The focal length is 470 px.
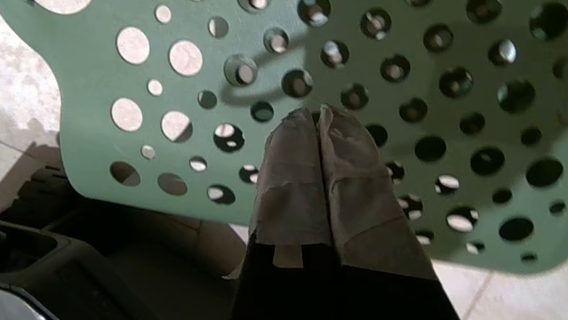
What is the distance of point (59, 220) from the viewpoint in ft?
1.720

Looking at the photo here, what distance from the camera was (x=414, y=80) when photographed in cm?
24.2

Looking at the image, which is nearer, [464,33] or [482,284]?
[464,33]

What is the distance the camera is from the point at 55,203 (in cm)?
52.8

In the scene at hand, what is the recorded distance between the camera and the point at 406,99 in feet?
0.810

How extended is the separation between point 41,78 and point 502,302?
643 mm

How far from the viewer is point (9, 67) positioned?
630 millimetres

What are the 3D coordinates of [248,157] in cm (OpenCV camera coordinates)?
(-2.1, -0.1, 27.0)

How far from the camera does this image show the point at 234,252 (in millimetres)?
630

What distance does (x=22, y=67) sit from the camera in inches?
24.55

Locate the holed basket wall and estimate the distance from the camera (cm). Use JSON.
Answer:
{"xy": [392, 21], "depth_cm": 23.1}

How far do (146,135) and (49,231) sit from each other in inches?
9.98

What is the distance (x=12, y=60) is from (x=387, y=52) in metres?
0.579

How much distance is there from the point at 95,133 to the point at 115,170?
28 mm

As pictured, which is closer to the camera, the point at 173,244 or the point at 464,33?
the point at 464,33

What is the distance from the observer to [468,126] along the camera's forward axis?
253 millimetres

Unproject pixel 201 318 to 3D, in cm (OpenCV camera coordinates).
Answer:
(-9.1, 17.2, 51.5)

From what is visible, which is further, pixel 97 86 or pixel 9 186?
pixel 9 186
